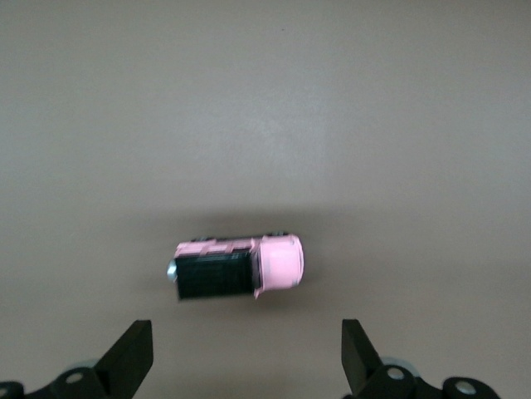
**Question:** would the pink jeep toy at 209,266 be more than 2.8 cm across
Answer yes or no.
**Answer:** Yes.

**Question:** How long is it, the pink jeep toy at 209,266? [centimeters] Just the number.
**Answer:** 13.0

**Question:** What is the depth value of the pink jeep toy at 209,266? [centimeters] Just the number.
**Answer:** 29.4

